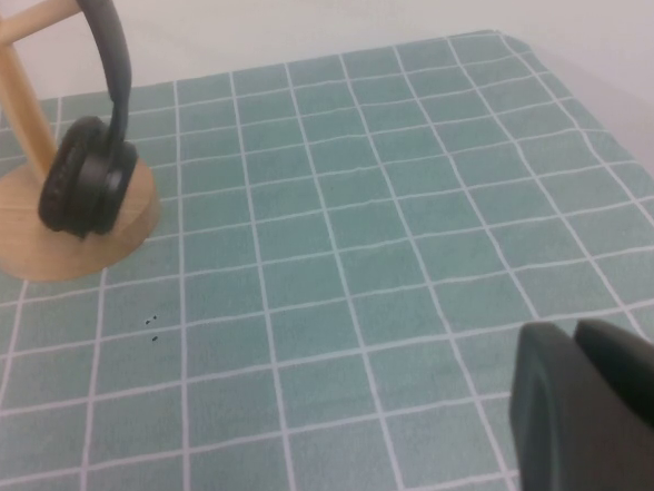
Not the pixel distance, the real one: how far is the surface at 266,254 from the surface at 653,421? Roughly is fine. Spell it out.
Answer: Thirty-one centimetres
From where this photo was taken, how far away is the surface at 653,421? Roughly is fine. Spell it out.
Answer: Nine centimetres
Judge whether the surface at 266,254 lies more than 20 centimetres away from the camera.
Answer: Yes
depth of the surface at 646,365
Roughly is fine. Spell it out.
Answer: Ten centimetres
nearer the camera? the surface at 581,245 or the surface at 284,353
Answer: The surface at 284,353
